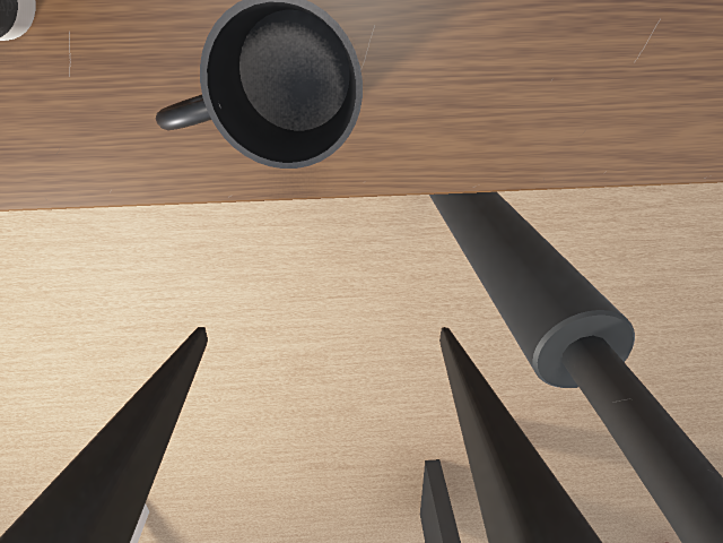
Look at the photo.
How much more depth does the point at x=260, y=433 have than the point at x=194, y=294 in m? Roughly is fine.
0.4
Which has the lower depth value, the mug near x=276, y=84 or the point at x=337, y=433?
mug near x=276, y=84
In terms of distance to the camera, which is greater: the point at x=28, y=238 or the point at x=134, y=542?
point at x=134, y=542
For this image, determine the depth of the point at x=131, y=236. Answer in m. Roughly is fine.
1.2
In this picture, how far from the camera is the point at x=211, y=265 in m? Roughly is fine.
1.3
